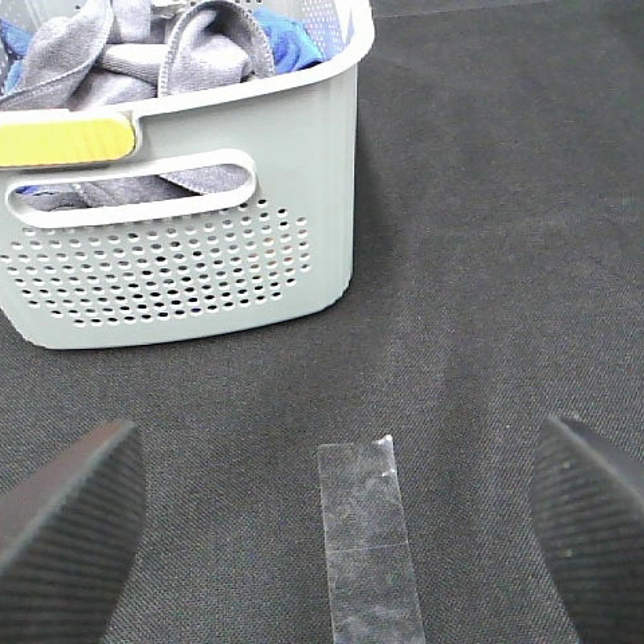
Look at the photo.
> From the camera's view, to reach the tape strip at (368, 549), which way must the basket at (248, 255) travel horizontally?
Right
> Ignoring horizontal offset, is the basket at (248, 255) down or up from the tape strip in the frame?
Up
